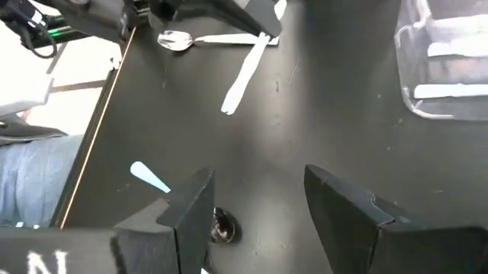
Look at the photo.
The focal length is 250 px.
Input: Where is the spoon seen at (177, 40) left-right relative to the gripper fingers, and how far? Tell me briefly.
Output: Estimate: 12.0 cm to the left.
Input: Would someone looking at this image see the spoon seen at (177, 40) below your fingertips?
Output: No.
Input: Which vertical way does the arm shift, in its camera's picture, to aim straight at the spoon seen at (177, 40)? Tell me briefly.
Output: Go up to aim at the spoon seen at (177, 40).
